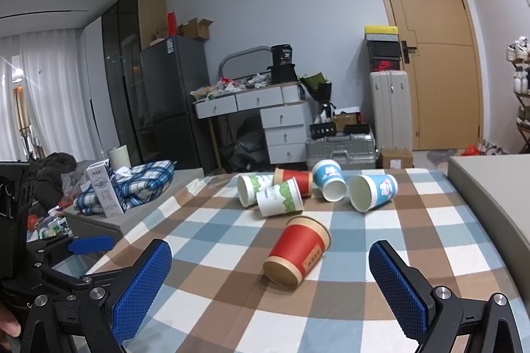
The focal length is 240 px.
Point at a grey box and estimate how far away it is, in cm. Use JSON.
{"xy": [351, 150], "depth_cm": 146.5}
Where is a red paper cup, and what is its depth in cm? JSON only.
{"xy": [303, 241], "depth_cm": 28.6}
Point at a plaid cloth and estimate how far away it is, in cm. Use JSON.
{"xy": [221, 336], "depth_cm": 21.6}
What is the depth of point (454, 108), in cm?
164.3
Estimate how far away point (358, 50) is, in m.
1.794
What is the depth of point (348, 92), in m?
1.973
